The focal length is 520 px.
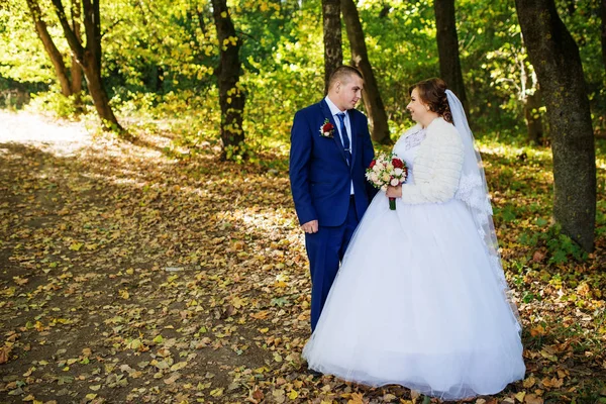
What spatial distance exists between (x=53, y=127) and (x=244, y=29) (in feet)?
40.0

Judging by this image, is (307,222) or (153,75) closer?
(307,222)

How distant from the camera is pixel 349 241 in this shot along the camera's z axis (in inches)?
180

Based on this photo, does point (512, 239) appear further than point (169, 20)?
No

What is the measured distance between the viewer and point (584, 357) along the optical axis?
458cm

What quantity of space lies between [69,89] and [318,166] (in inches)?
879

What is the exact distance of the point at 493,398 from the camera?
13.2 feet

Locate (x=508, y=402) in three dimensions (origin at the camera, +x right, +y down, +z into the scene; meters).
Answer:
(1.59, 1.55, 3.99)

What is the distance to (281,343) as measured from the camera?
17.3 feet

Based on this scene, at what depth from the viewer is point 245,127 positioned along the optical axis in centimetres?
1338

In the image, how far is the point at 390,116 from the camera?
63.1ft

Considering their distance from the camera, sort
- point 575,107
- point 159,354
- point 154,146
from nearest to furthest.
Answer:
1. point 159,354
2. point 575,107
3. point 154,146

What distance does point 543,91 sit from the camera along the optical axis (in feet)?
21.0

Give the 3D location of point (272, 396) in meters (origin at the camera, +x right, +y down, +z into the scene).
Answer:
(-0.26, 1.64, 4.34)

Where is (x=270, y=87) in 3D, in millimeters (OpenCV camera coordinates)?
(-988, -3450, 15500)

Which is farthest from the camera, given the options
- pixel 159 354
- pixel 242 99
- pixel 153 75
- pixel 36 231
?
pixel 153 75

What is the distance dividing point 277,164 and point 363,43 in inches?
162

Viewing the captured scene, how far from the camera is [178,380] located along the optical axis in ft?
15.5

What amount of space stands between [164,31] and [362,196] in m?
15.9

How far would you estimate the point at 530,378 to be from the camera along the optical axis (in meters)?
4.27

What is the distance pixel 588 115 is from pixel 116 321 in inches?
243

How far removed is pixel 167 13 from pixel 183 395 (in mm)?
16944

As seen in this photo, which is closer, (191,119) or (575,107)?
(575,107)
